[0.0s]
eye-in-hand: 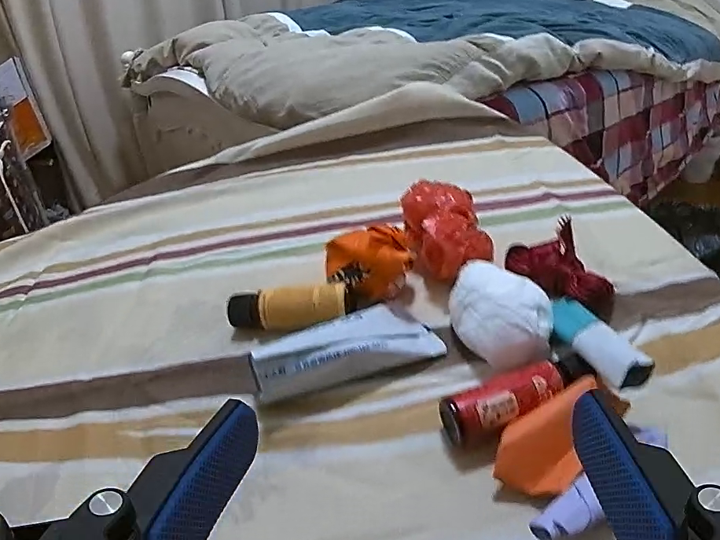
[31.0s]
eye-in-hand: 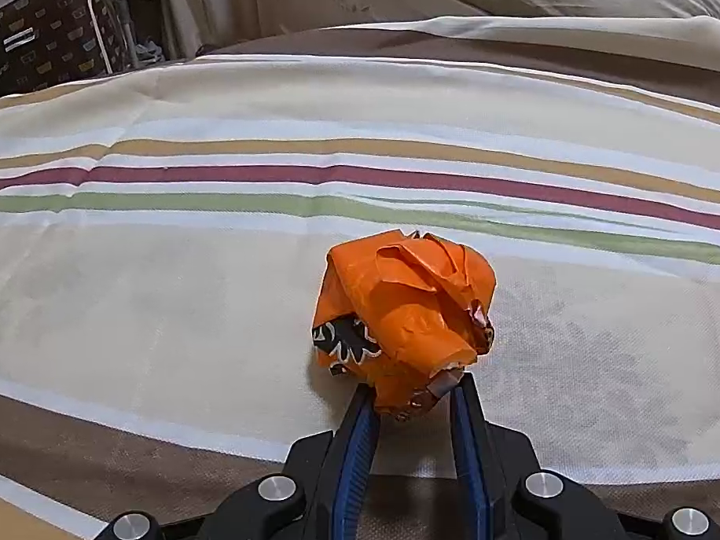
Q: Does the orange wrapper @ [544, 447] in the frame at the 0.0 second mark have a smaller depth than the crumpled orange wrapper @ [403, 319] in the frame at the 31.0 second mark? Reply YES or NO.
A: NO
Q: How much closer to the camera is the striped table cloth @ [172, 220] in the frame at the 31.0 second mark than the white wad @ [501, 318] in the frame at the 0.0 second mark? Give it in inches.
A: 1.6
